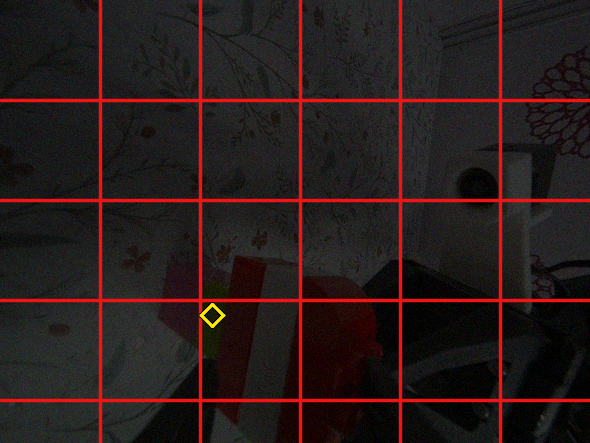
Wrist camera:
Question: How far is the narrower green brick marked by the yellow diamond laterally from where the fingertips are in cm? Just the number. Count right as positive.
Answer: -3.7

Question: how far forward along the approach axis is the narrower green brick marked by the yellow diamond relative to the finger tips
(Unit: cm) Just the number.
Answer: 2.6

